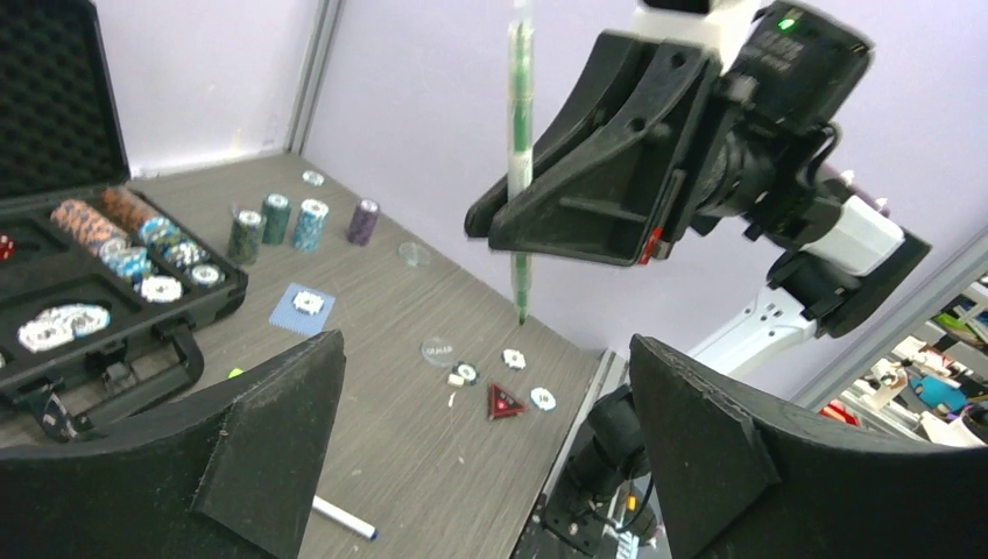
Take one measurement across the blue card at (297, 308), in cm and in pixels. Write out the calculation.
Real size ≈ 6.5 cm
Opposite edges: (278, 302), (327, 318)
Size in pixels = √((327 − 278)² + (318 − 302)²) = 52 px
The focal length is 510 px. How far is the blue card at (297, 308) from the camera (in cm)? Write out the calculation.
Distance from the camera = focal length × real size ÷ size in pixels = 510 × 6.5 ÷ 52 = 63.8 cm
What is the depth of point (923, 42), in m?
0.594
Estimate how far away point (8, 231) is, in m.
0.506
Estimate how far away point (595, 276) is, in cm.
85.4
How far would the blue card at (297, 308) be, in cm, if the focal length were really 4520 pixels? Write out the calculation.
Distance from the camera = focal length × real size ÷ size in pixels = 4520 × 6.5 ÷ 52 = 565.0 cm
